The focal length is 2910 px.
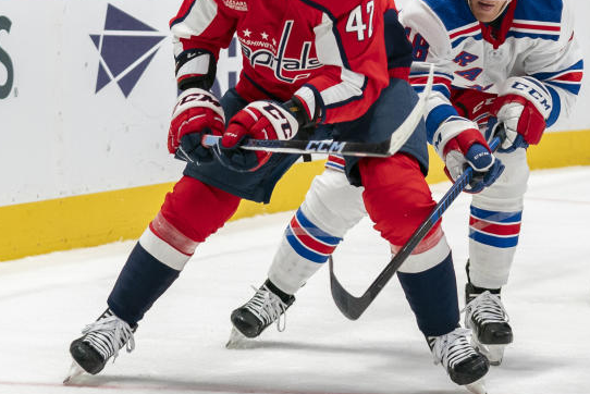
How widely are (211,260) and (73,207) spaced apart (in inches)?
27.4

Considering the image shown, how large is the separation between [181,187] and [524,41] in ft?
3.17

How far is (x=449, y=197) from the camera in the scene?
6.49 m

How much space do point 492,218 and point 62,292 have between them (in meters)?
2.14

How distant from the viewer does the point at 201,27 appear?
661 centimetres

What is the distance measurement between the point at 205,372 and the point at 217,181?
2.13ft

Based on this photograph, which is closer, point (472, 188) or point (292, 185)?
point (472, 188)

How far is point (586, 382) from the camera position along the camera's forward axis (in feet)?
22.3

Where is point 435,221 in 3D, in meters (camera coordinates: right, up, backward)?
(0.30, -0.05, -6.29)

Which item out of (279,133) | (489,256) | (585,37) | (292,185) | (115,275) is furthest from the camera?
(585,37)

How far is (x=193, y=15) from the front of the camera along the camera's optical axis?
6.60m

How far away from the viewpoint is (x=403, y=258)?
6.28 meters

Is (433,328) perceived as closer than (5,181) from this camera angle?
Yes

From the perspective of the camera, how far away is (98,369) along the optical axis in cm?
658

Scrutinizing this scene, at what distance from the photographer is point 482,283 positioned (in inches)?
293

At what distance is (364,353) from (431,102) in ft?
2.89

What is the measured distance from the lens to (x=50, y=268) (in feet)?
32.5

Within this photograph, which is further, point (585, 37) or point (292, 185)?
point (585, 37)

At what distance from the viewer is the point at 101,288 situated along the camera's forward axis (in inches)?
363

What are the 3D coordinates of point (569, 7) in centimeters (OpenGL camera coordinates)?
(67, 46, -707)

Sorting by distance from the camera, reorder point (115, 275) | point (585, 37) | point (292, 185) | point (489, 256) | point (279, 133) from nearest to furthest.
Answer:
point (279, 133) → point (489, 256) → point (115, 275) → point (292, 185) → point (585, 37)

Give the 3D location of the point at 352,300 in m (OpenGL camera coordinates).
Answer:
(0.13, -0.24, -6.82)

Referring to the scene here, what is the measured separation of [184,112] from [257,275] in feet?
10.8
